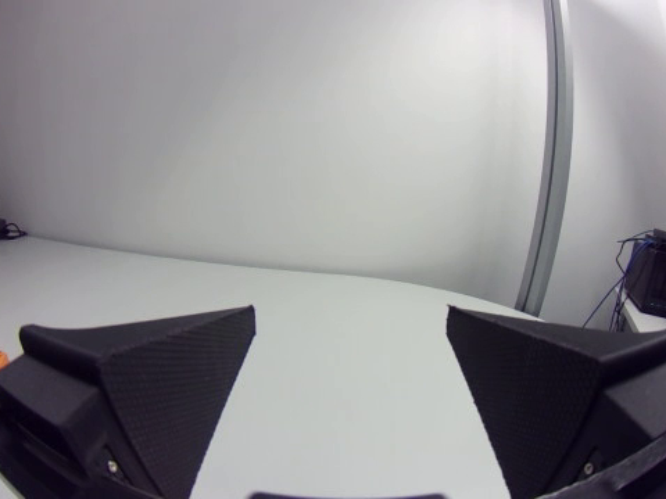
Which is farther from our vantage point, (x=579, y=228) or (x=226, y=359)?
(x=579, y=228)

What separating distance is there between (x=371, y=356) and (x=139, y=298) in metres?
0.426

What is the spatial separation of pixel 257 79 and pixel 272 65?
0.051 m

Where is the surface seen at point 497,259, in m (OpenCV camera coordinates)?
(0.493, 0.036, 0.860)

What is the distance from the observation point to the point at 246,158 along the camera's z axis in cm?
73.0

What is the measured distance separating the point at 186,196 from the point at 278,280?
1.067 feet

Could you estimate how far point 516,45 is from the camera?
26.81 inches

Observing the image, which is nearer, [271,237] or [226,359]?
[226,359]

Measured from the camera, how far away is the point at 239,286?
0.647 metres

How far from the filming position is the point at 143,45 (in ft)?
2.000

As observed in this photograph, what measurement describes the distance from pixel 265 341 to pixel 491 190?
2.349ft

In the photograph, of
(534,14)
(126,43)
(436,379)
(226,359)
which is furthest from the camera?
(534,14)

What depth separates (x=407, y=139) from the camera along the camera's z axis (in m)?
0.746

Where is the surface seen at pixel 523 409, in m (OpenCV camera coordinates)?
(0.046, 0.041, 0.061)

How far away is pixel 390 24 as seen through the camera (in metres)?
0.657

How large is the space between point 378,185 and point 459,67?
0.406 metres

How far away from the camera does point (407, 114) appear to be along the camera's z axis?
0.728m

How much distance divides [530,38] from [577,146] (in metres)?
0.382

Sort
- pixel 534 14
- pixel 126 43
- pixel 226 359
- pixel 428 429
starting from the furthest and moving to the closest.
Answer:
pixel 534 14
pixel 126 43
pixel 428 429
pixel 226 359

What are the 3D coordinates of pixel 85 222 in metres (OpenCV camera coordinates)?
(-0.742, -0.068, 0.726)

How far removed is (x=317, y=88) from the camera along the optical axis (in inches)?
27.40

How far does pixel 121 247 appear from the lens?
0.757 metres
